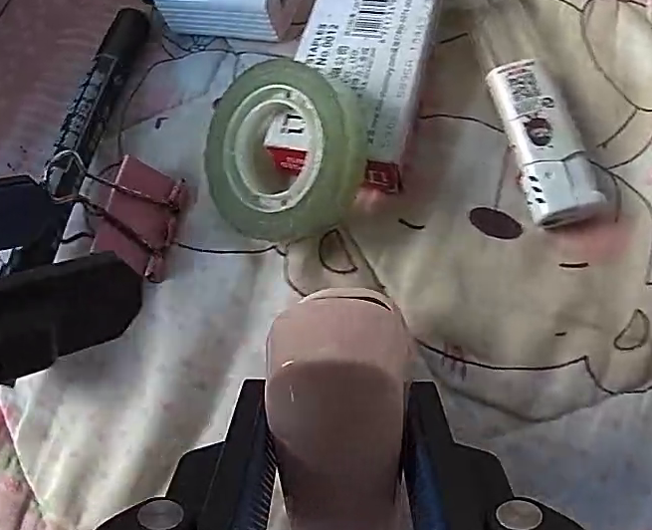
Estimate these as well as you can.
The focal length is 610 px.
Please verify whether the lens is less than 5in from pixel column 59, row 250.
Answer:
No.
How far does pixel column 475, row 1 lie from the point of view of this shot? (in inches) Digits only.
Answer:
7
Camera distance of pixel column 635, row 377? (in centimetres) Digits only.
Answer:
15
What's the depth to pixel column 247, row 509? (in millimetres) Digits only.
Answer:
84
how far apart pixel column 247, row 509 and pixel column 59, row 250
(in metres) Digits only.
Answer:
0.13
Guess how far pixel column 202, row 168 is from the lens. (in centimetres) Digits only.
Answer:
19
